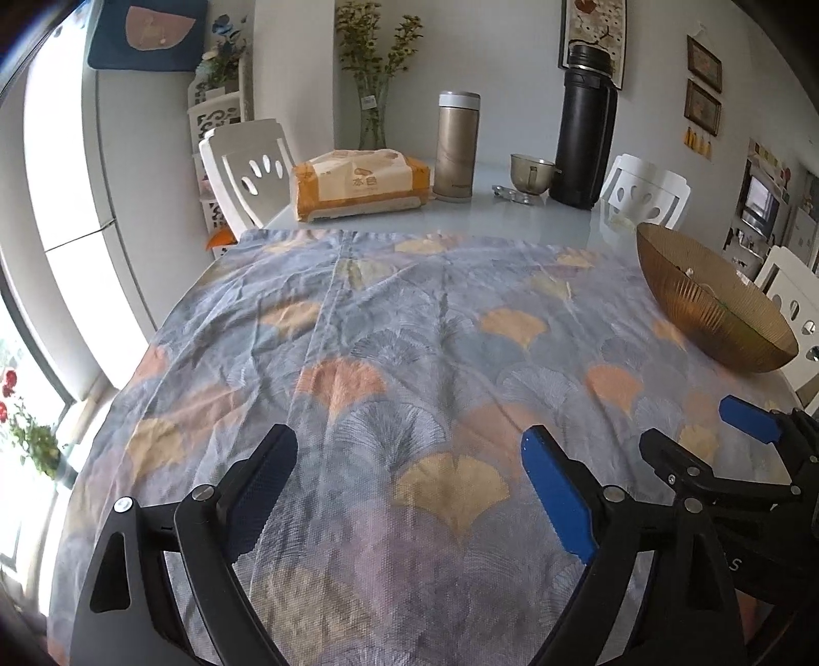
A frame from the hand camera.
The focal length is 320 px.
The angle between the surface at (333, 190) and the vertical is 16 degrees.
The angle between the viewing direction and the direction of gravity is 50 degrees.
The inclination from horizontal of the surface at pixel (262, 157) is 78 degrees.
